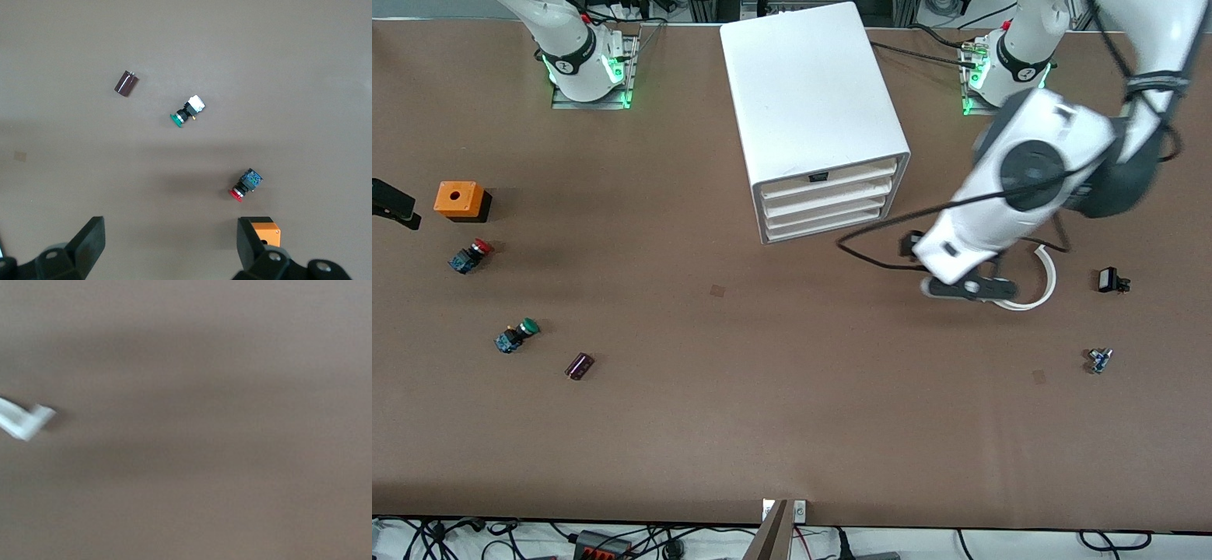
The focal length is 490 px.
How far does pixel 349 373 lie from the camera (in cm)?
39.5

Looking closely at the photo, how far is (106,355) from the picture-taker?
411mm

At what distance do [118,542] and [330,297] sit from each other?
28.6cm

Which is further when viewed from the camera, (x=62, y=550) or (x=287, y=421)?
(x=62, y=550)

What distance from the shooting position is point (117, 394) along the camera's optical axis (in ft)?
1.38

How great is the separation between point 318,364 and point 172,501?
0.17 meters

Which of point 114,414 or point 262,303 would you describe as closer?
point 262,303

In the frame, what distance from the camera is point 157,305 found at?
1.296 ft

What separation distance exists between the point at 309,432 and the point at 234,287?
13.8 centimetres

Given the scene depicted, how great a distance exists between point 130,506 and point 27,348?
0.530 ft

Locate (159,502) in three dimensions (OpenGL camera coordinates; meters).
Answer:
(-0.022, -0.073, -0.446)

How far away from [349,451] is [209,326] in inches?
6.37

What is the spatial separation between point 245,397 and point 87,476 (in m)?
0.16

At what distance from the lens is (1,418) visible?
0.41m

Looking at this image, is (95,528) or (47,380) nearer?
(47,380)

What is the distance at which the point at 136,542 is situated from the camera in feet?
1.51

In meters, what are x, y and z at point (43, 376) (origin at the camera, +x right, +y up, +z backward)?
(-0.118, 0.036, -0.422)

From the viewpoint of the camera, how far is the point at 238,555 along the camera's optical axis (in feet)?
1.49

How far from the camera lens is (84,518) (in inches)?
18.04

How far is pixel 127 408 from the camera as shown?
423 mm

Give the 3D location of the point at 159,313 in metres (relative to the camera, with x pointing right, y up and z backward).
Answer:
(-0.020, 0.086, -0.396)

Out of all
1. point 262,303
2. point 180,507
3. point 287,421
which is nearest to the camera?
point 262,303

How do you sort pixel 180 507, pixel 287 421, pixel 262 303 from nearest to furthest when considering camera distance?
pixel 262 303
pixel 287 421
pixel 180 507
